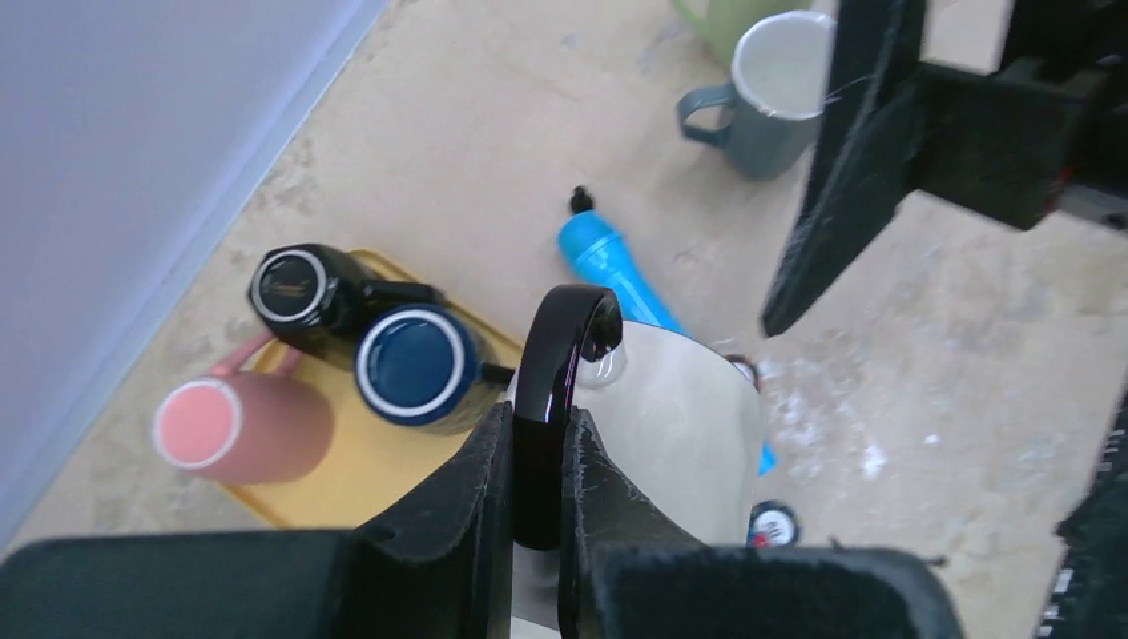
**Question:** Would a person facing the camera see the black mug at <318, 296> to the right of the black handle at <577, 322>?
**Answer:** Yes

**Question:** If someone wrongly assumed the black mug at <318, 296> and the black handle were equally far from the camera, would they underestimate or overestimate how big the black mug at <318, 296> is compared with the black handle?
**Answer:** Underestimate

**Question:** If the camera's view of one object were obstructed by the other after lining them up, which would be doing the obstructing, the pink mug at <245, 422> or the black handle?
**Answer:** The black handle

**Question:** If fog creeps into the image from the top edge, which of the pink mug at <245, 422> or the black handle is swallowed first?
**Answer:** The black handle

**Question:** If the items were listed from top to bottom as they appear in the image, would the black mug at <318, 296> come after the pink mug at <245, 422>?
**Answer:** No

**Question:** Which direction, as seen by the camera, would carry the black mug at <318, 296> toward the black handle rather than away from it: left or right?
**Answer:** Right

